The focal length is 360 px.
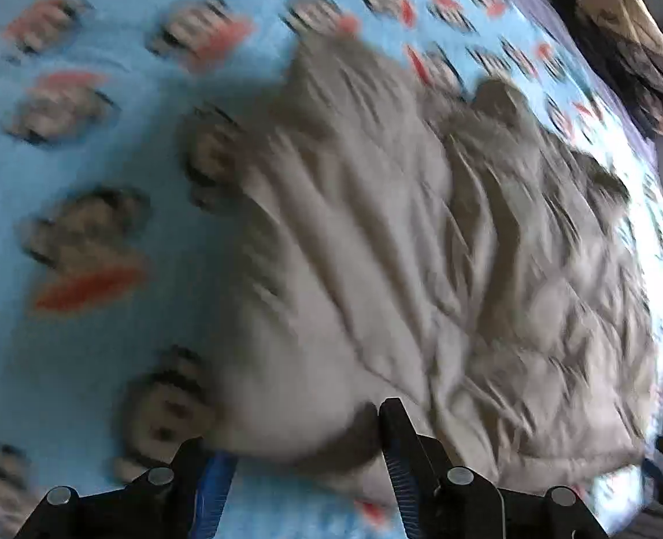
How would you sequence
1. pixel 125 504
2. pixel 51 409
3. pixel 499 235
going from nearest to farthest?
pixel 125 504, pixel 51 409, pixel 499 235

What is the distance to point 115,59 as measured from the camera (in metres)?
0.193

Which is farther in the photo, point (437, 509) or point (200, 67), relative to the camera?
point (200, 67)

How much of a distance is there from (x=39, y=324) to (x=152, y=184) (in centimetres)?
10.9

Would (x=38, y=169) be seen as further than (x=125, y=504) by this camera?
Yes

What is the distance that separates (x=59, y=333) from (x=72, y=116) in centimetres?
14.1

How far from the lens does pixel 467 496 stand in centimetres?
6.1

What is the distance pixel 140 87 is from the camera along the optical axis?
0.645 feet

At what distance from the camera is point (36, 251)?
0.157m

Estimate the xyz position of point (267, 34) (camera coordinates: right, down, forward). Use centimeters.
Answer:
(-5.0, -20.1, 24.9)

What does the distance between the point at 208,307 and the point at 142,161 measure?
101 millimetres

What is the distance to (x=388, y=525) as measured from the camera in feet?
0.656

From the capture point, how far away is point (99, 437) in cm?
15.5

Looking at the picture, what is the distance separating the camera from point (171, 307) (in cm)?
18.4

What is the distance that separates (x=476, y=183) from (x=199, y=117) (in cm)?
18.7

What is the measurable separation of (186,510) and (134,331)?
0.140 meters

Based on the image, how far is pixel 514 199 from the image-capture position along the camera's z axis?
216mm

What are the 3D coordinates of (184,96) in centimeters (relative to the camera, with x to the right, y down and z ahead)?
(-9.9, -12.3, 21.1)

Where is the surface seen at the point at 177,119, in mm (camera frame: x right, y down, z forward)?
(-99, -103, 205)

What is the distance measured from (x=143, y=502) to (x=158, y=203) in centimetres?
17.4

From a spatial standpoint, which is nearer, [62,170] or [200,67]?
[62,170]

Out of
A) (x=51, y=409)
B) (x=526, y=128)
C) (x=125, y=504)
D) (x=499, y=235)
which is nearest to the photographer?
(x=125, y=504)

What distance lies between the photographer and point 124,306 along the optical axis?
0.174 meters
